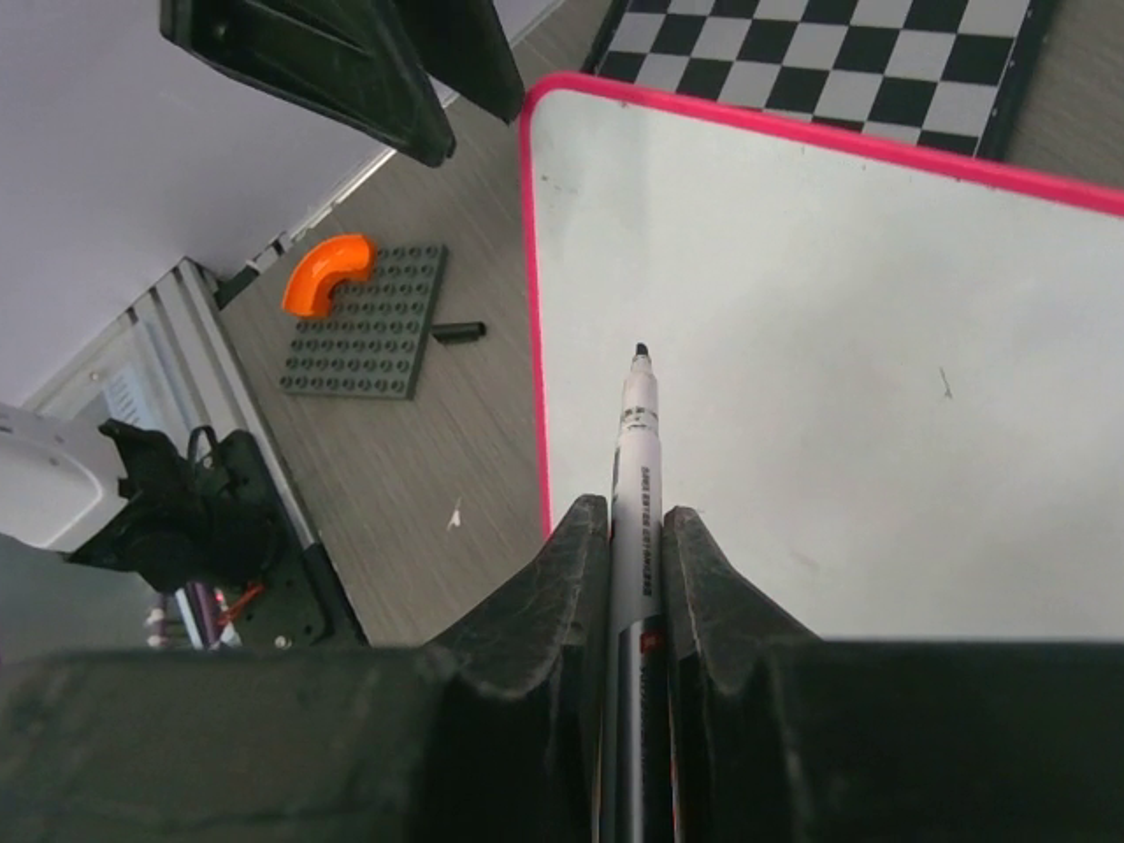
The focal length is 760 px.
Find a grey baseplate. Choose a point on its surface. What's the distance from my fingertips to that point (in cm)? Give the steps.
Where the fingertips would meet: at (637, 523), depth ≈ 14.9 cm
Grey baseplate: at (353, 359), depth ≈ 59.3 cm
Forward = object depth − fingertip depth = 59.3 − 14.9 = 44.4 cm
Right of the fingertips ≈ -23.1 cm
Down from the fingertips ≈ -7.4 cm
Straight-line distance = √(forward² + right² + down²) = √(44.4² + (-23.1)² + (-7.4)²) = 50.6 cm
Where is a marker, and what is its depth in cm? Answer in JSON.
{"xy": [638, 747], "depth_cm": 10.0}
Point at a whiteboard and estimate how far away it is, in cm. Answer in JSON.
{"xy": [1037, 408], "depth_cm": 23.1}
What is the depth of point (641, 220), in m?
0.299
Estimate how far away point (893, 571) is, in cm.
29.6
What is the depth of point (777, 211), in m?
0.263
